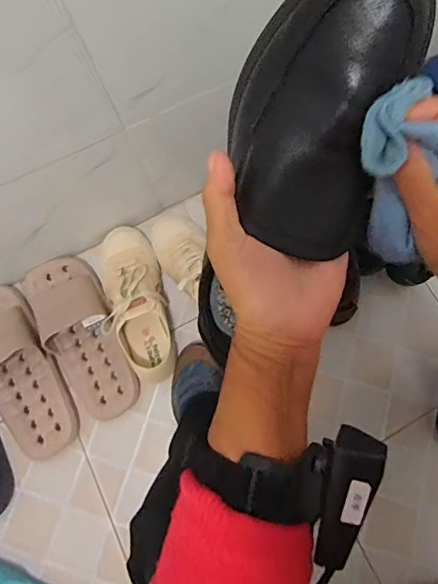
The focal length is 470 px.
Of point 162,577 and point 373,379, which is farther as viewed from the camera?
point 373,379

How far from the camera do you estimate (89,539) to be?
0.787m

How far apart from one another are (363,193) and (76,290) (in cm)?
63.6

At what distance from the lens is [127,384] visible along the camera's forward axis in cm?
79.5

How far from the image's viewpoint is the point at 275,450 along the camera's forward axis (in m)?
0.278

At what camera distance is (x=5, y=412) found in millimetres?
788

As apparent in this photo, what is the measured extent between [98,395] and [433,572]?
55.9 cm

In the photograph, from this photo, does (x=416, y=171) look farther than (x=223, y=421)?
No

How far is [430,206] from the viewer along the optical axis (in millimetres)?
256

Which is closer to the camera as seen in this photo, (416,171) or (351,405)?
(416,171)

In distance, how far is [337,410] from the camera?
767 mm

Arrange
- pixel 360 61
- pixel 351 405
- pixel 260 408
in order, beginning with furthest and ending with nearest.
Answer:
pixel 351 405 → pixel 260 408 → pixel 360 61

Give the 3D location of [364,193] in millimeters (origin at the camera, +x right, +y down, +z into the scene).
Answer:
(90, -62, 278)

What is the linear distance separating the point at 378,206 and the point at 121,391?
0.607m

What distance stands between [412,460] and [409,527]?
0.093 meters

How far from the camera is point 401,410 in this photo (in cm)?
77.3

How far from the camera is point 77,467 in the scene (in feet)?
2.606

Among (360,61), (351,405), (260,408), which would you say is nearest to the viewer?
(360,61)

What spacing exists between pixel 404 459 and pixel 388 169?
65.5 cm

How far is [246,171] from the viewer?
272 mm

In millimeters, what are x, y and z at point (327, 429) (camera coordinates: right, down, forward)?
(171, 204, 765)

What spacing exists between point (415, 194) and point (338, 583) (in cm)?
70.5

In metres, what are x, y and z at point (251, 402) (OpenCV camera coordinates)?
(0.019, 0.058, 0.276)
